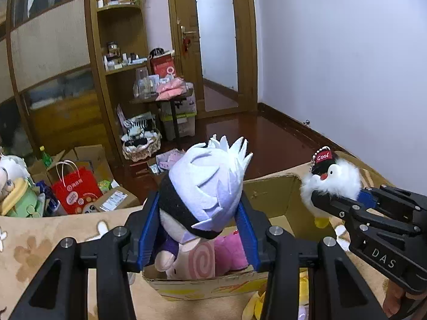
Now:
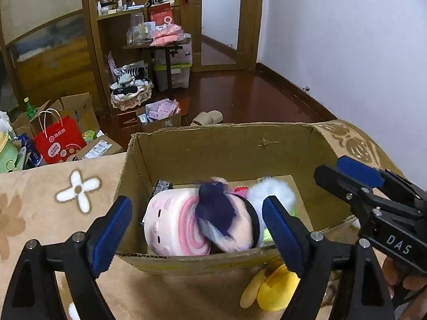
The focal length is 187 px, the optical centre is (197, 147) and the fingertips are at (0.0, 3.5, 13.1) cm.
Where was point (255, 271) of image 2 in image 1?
[252, 294]
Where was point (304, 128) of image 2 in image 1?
[288, 178]
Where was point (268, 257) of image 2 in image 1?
[260, 280]
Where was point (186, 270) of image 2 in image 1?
[198, 294]
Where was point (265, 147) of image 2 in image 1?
[256, 197]
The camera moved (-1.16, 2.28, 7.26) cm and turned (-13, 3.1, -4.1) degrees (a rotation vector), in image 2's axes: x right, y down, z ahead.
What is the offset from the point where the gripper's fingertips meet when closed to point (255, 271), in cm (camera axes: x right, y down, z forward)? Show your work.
In image 1: (252, 294)
Lens distortion: too large to triangulate
Estimated depth: about 18.6 cm
Right of the camera: about 7.2 cm
Down from the camera: about 15.4 cm
Offset = (right, down, depth) - fingertips = (7.2, 15.4, 18.6) - (0.0, 3.5, 13.1) = (7.2, 11.9, 5.5) cm
Between the fingers? no
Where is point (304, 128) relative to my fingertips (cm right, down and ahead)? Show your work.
In image 1: (288, 178)
Lens distortion: too large to triangulate
Estimated depth: about 22.6 cm
Right of the camera: about 14.8 cm
Down from the camera: about -2.7 cm
Offset = (right, down, depth) - fingertips = (14.8, -2.7, 22.6) - (0.0, 3.5, 13.1) = (14.8, -6.2, 9.5) cm
Between the fingers? no
